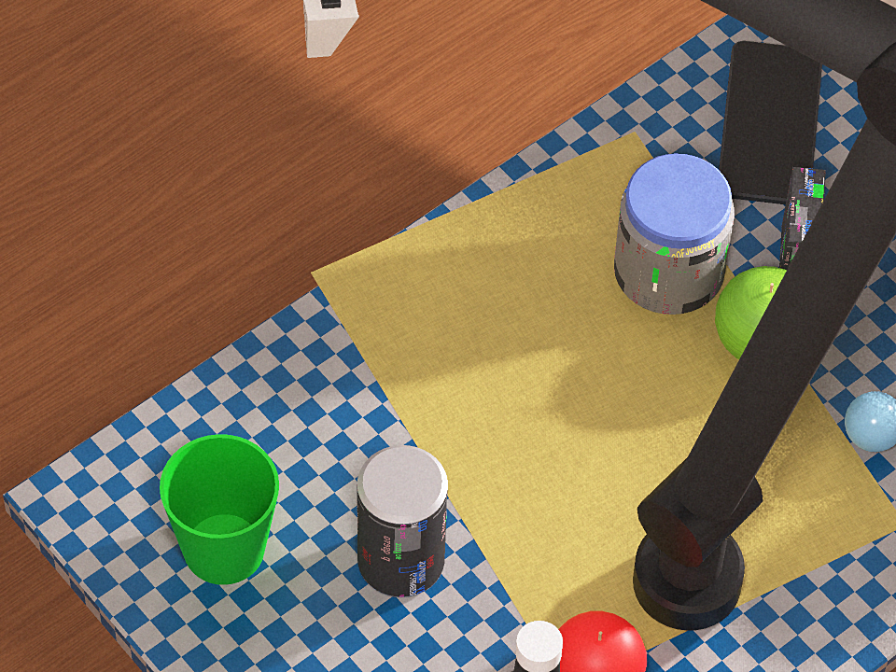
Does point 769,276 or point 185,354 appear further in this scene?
point 185,354

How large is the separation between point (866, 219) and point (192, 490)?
0.723 meters

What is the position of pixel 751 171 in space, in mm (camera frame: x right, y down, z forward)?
(247, -134, 2799)

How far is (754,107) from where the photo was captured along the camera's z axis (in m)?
2.833

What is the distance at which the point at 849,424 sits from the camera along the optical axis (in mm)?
2647

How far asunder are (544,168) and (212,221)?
912mm

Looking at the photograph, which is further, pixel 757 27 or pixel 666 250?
pixel 666 250

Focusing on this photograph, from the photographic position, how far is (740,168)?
280.0 centimetres

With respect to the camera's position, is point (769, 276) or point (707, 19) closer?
point (769, 276)

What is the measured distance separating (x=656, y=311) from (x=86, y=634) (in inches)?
35.58

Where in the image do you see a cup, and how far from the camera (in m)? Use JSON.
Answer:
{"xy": [220, 505], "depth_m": 2.616}

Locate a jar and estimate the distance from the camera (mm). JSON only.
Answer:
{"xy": [674, 234], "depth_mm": 2644}

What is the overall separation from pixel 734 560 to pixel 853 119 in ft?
1.477

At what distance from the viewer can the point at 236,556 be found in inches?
100.34

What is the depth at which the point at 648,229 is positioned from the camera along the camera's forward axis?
2648mm

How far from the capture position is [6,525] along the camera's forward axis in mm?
3457

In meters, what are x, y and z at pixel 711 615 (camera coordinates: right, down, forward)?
(0.197, 0.208, 2.566)

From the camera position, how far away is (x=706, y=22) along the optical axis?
381.1 cm

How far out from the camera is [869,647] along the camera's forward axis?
8.465ft
